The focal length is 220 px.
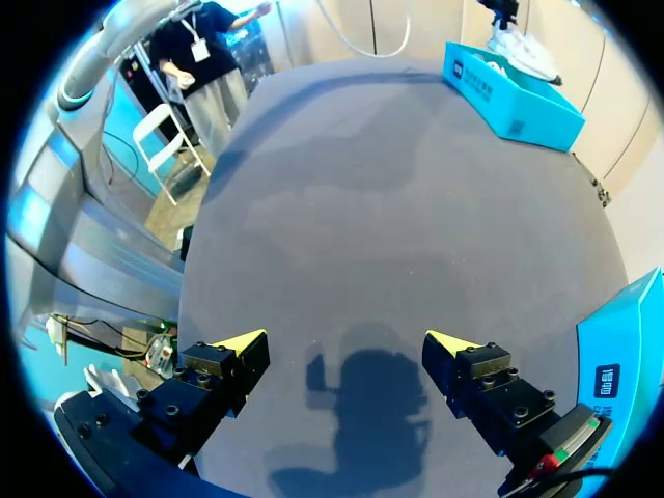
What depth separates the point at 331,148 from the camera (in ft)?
1.201

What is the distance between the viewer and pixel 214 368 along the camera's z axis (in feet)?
0.207

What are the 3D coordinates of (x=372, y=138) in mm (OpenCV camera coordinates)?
(49, -219, 366)

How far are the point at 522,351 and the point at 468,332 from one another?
0.312ft

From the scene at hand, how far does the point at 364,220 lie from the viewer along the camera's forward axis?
11.71 inches

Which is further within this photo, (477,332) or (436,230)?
(436,230)

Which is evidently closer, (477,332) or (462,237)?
(477,332)

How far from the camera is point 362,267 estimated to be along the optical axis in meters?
0.272

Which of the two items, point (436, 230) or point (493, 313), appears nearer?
point (493, 313)

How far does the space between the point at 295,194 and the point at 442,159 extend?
259 mm

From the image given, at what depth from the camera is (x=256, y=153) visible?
393 millimetres

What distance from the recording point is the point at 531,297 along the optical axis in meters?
0.223

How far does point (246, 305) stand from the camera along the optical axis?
0.881 feet

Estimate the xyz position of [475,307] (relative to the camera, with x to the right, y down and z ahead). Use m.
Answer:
(0.161, 0.065, 0.234)

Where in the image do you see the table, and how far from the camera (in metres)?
(394, 188), 0.314 metres

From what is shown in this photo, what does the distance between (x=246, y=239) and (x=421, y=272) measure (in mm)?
256

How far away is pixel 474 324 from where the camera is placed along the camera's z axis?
0.226 m

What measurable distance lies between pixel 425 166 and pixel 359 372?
322mm
